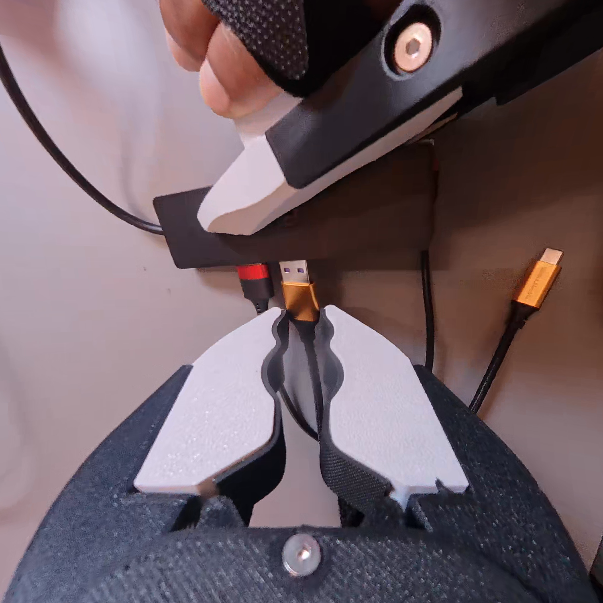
### Please report the distance between the lens and the red-and-black plug located at (x=254, y=282). Tell me briefly.
13.8 centimeters or so.

### Taking depth into account, what's the distance between the spot at (x=10, y=332) and the gold USB-A plug located at (x=297, y=294)? Tell me briefly.
Close to 14.6 centimeters.

### Distance of the spot at (x=377, y=337) from the lens? Tell me briefly.
Depth: 10.6 centimeters.

### Depth reading at the spot at (x=10, y=332)? Tell me briefly.
16.2 centimeters or so.

### How far is the spot at (x=18, y=299) from the black USB hub located at (x=335, y=219)? Answer in a sentence.
I get 15.9 centimeters.

### the spot at (x=239, y=273) or the spot at (x=40, y=335) nearer to camera
Answer in a sentence.
The spot at (x=239, y=273) is nearer.

### Which is the far one, the black USB hub located at (x=335, y=219) or the gold USB-A plug located at (x=297, y=294)? Answer in a sentence.
I think the gold USB-A plug.

### Tell me the distance from the camera to the spot at (x=53, y=386). Answer in a sentence.
Its depth is about 16.6 centimeters.

